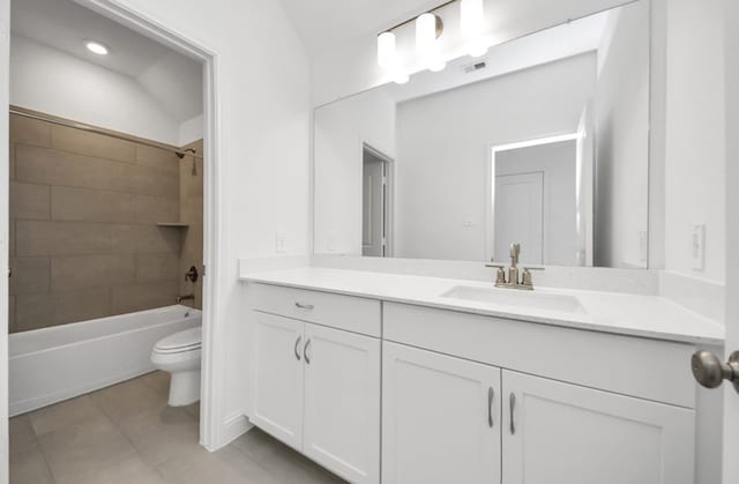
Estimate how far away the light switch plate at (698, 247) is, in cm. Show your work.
Edge pixels: (699, 223), (697, 271)
True size: about 13.7 cm
Size in the image = sqrt((699 - 697)^2 + (271 - 223)^2) = 48 px
Focal length: about 290 px
Distance from the camera = focal length * true size / size in the image = 290 * 13.7 / 48 = 82.8 cm
